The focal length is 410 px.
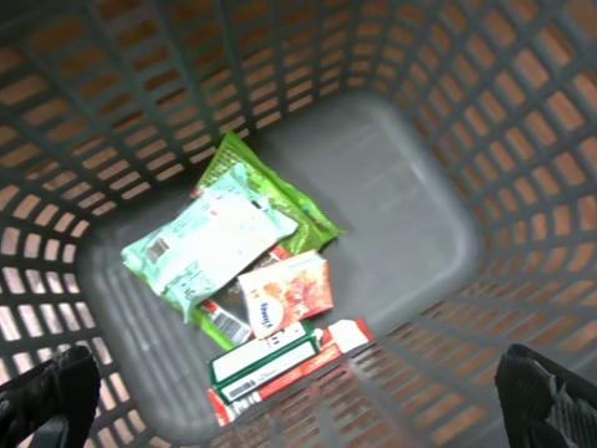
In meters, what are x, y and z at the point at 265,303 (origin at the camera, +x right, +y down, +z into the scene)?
(-0.027, 0.065, 0.330)

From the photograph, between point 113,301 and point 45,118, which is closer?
point 45,118

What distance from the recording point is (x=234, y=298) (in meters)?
0.353

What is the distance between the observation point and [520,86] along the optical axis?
0.260 m

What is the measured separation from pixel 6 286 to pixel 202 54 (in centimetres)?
20.8

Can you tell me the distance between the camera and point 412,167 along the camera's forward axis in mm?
403

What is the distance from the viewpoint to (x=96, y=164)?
30.6cm

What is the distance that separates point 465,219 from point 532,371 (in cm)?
32.5

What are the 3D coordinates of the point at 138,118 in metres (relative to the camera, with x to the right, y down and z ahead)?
(-0.112, -0.074, 0.284)

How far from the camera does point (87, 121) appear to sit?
0.262m

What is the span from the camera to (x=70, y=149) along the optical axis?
0.277 metres

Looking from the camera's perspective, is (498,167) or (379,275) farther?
(379,275)

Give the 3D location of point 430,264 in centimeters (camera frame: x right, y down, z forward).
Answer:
(12.7, 3.9, 38.5)

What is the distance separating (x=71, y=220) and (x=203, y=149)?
12.8 centimetres

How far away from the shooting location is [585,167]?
249 millimetres

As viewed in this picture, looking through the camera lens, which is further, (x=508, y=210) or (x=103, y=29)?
(x=508, y=210)

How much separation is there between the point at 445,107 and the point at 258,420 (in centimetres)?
29.3

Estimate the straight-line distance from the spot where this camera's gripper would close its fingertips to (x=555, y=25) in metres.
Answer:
0.234

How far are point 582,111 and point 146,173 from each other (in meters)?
0.322

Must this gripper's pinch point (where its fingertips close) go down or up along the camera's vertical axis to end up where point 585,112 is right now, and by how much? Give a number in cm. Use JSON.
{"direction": "up", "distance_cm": 9.8}

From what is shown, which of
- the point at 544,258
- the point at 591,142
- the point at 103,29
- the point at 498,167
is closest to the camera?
the point at 103,29

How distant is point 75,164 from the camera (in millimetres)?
293

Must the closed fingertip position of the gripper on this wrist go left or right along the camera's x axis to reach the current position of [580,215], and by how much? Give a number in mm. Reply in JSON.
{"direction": "right", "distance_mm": 187}

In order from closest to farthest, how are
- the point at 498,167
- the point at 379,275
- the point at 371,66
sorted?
the point at 498,167, the point at 371,66, the point at 379,275

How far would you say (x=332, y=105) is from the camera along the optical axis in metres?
0.397

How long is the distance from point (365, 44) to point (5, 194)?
28.8 cm

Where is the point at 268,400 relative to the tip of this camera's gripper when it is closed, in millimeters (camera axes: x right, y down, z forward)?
(-25, 112, 239)
